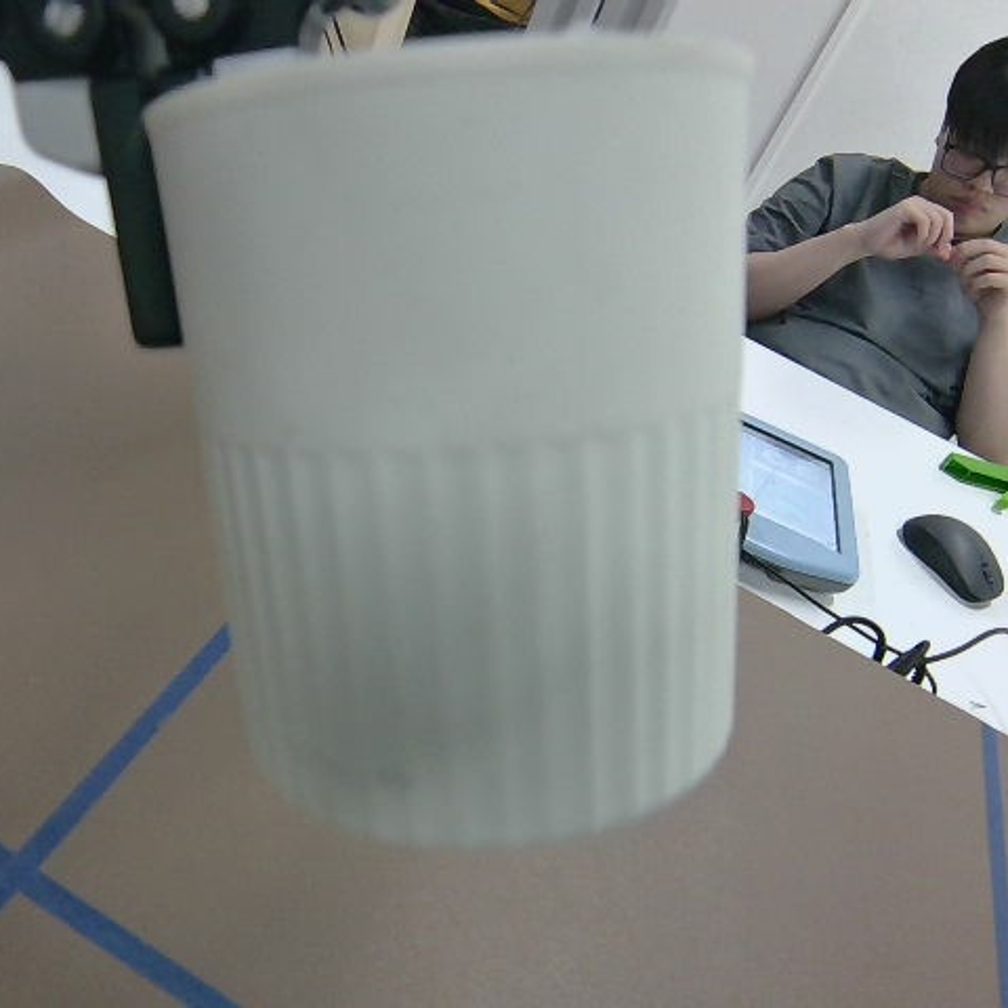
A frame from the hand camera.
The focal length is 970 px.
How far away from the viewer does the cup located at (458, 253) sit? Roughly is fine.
I'd estimate 13 centimetres.
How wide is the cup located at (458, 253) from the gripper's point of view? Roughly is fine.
Maybe 8 centimetres.
